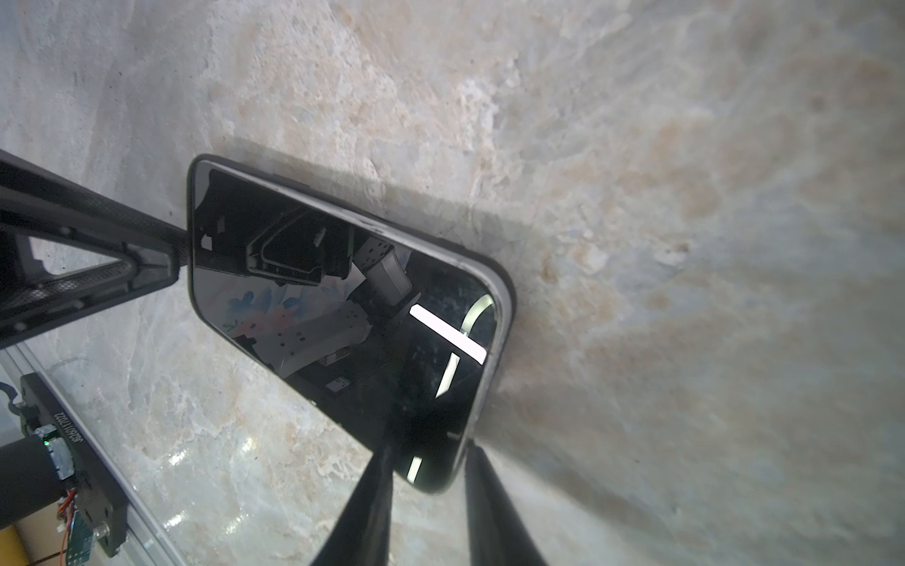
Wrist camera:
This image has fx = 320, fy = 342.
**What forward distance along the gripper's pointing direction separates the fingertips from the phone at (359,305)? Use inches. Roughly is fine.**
1in.

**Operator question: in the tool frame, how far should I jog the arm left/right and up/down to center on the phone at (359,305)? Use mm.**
Left by 22mm and up by 34mm.

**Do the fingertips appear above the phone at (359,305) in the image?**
No.

